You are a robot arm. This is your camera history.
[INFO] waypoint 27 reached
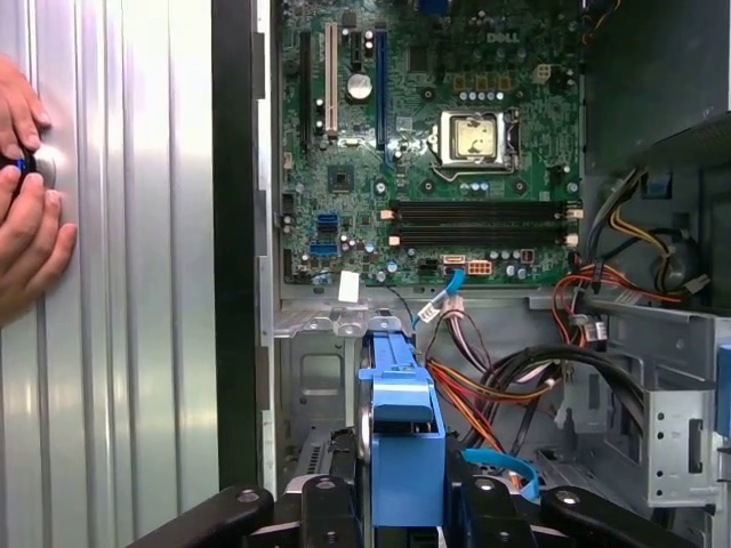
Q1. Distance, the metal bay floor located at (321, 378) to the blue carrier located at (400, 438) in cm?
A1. 27.1 cm

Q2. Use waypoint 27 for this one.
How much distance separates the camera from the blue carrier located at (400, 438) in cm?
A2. 12.4 cm

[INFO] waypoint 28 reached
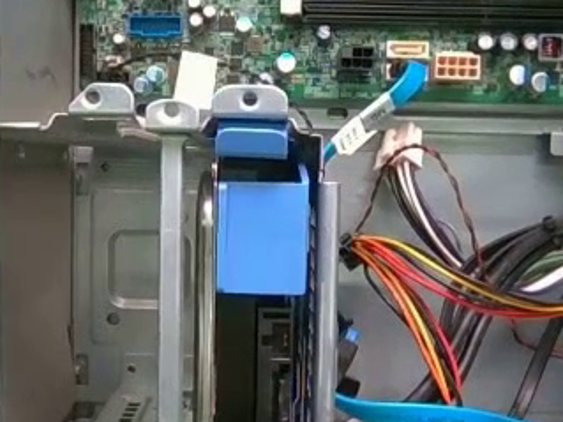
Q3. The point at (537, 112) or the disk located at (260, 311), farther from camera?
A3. the point at (537, 112)

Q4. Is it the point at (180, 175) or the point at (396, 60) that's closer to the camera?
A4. the point at (180, 175)

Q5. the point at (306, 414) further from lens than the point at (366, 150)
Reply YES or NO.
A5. NO

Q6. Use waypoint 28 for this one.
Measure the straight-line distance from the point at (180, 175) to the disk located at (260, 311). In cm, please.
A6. 3.8 cm

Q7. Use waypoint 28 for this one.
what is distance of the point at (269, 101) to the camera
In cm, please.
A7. 16.0 cm

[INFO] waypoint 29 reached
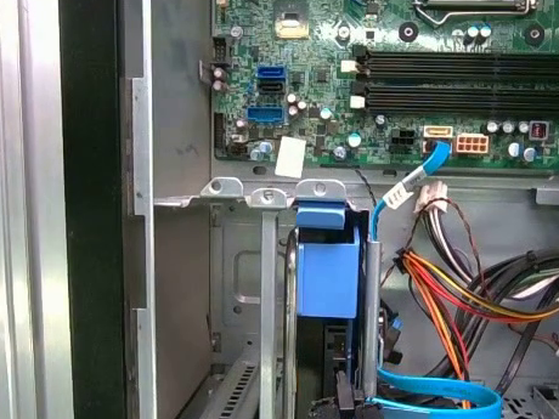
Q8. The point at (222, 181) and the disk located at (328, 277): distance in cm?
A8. 5.0 cm

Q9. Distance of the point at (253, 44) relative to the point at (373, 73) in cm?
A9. 7.8 cm

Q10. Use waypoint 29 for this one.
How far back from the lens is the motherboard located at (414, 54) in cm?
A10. 29.1 cm

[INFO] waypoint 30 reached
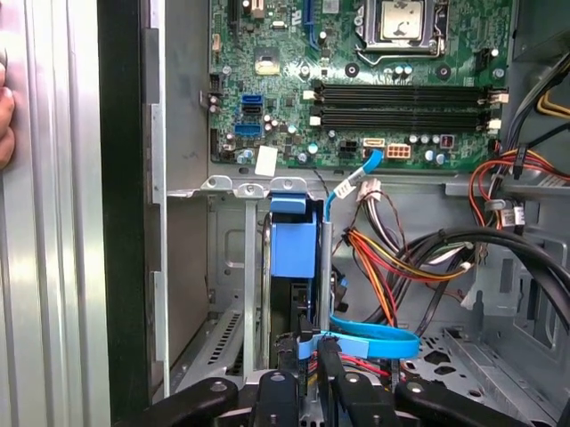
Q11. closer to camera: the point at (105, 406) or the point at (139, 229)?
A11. the point at (139, 229)

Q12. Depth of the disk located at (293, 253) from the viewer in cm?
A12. 17.0 cm

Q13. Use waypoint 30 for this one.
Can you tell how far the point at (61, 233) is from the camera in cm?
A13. 34.4 cm

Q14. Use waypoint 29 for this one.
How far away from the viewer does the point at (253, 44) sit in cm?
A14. 30.8 cm

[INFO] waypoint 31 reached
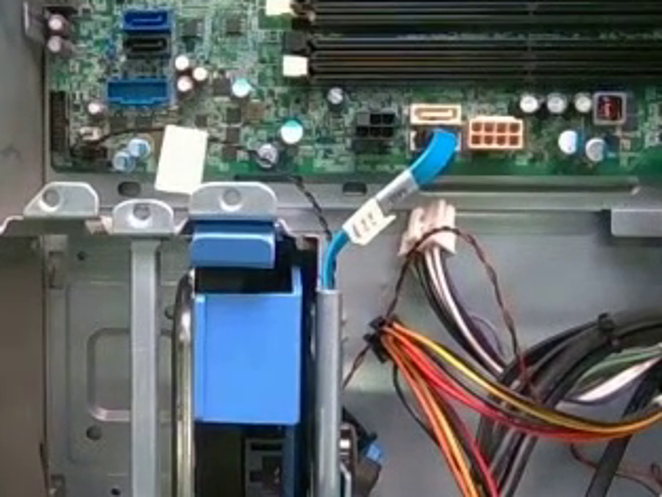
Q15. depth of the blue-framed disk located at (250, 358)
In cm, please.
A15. 16.6 cm

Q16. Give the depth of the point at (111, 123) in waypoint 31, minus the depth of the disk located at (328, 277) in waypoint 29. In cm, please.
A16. 13.5 cm

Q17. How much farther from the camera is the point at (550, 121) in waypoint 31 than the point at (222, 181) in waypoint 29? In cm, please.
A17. 14.2 cm

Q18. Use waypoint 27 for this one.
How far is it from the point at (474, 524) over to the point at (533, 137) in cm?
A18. 34.4 cm

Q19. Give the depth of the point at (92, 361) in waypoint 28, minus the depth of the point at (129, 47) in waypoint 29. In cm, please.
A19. 15.8 cm

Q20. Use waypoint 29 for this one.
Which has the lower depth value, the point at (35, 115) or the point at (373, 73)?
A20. the point at (373, 73)

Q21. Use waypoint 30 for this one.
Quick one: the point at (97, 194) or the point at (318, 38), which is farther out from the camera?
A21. the point at (97, 194)

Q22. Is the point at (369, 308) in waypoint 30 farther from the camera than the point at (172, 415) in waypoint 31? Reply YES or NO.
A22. YES

